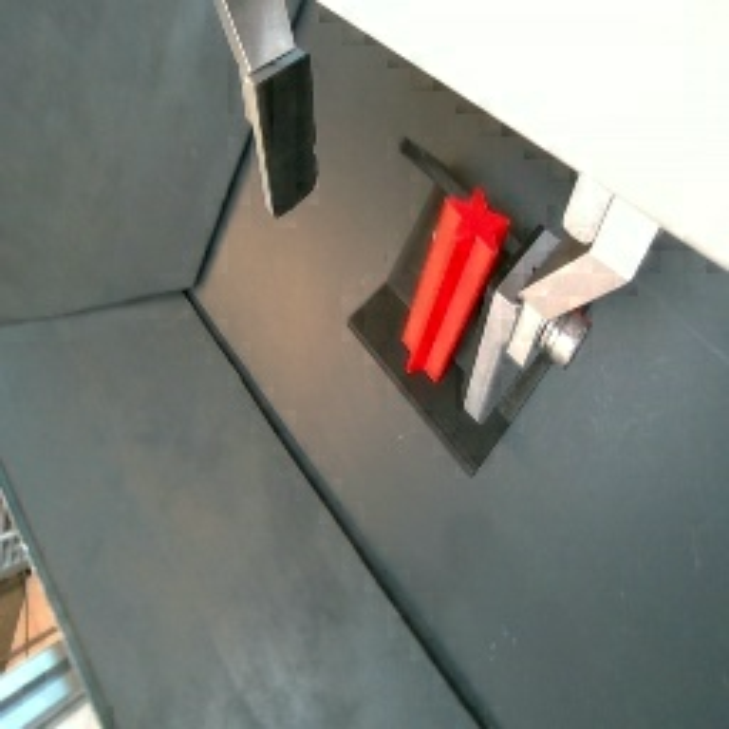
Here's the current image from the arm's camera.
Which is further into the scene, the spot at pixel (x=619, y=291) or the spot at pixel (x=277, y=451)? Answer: the spot at pixel (x=277, y=451)
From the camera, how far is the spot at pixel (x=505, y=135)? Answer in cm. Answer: around 29.3 centimetres
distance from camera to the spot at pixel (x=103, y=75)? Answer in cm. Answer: around 36.6 centimetres
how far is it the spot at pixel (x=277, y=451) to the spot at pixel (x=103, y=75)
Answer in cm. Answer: around 27.9 centimetres
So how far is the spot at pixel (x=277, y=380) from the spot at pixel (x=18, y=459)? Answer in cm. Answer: around 23.9 centimetres
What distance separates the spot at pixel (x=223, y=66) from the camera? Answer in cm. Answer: around 37.1 centimetres
